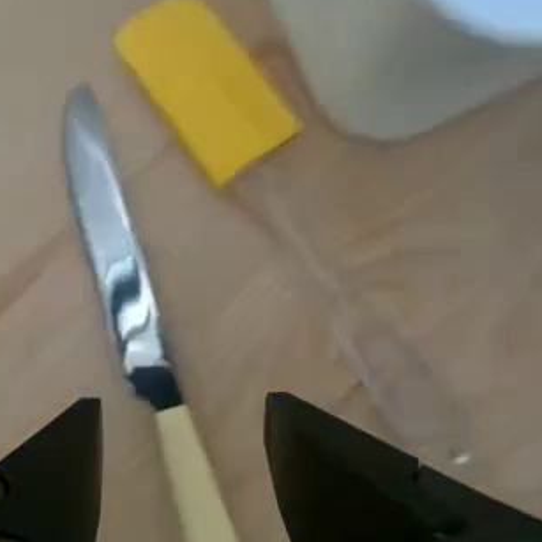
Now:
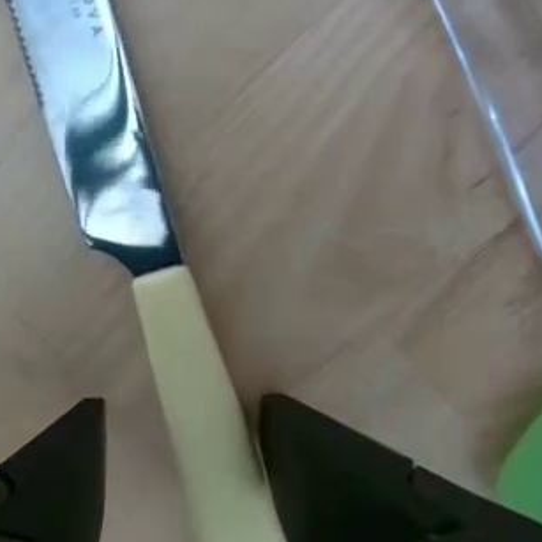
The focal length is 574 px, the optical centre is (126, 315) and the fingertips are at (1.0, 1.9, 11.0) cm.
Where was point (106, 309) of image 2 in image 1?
[136, 437]
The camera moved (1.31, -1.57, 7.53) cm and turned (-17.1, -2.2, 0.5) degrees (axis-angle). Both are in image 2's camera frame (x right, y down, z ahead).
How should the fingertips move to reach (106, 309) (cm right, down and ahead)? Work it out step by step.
Match in image 1: (136, 437)
Lens distortion: small
With the camera's turn undone = (136, 437) rotated by (17.1, 2.2, -0.5) degrees = (158, 264)
Shift in x = 158 - 106 = 52 px
Pixels from centre = 158 - 126 = 32 px
Depth = (focal length × move right - pixels from centre × move ahead) / shift = (574 × 1.31 - 32 × 7.53) / 52 = (751.94 - 240.96) / 52 = 510.98 / 52 = 9.8 cm
Right of the camera = (x - centre x) × depth / focal length = (106 - 126) × 9.8 / 574 = -0.3 cm
Down from the camera = (y - centre y) × depth / focal length = (309 - 315) × 9.8 / 574 = -0.1 cm
Offset = (right, down, depth) - fingertips = (-0.3, -0.1, 9.8) - (1.0, 1.9, 11.0) = (-1.3, -2.0, -1.2) cm
Would closing now pinch that exact spot? no
